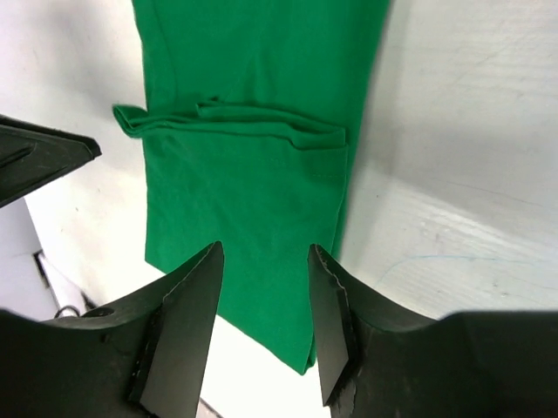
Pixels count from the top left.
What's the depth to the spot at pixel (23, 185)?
It's about 22.7cm away.

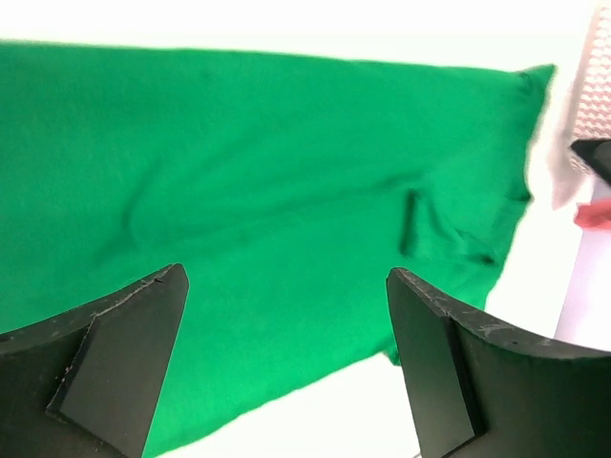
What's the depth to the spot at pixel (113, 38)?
It's about 21.1cm away.

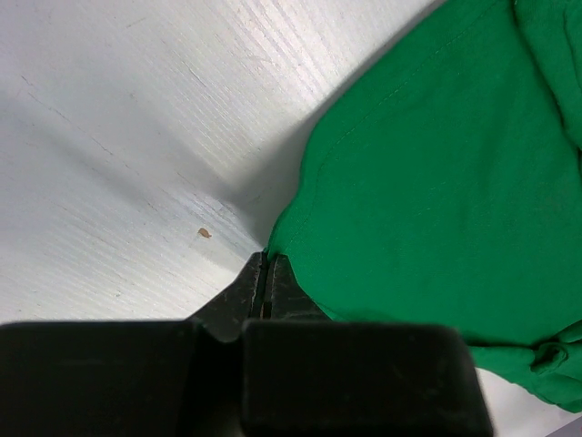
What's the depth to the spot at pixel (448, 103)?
It's about 16.1cm away.

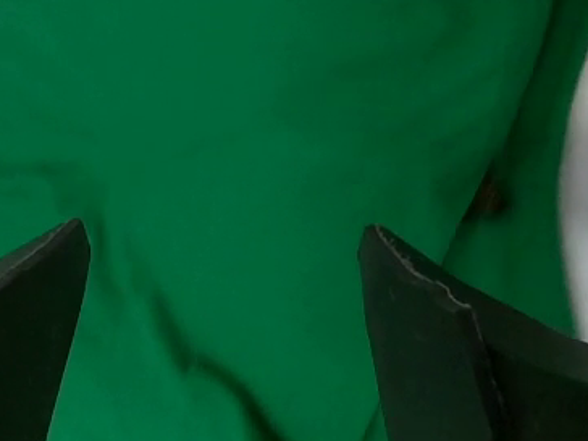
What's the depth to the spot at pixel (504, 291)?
It's about 20.1cm away.

